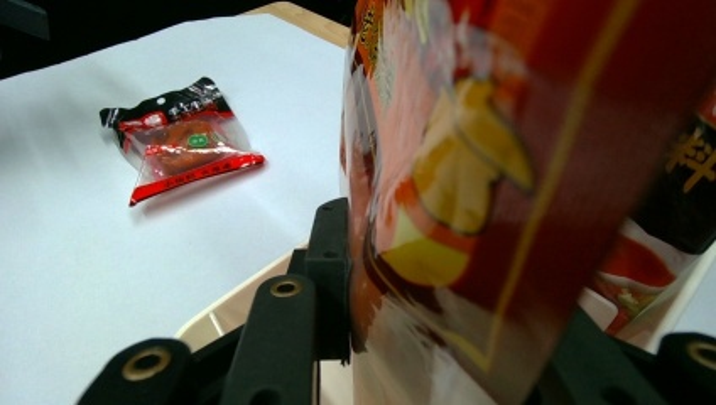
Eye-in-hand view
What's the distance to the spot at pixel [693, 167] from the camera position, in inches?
Looks like 4.4 inches.
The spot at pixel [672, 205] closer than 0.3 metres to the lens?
yes
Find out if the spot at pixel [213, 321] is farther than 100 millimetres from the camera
yes
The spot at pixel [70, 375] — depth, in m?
Close to 0.212 metres.
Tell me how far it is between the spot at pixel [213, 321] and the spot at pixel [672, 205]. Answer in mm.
Looks like 192 millimetres.
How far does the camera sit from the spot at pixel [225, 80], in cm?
It's about 43.4 centimetres away.
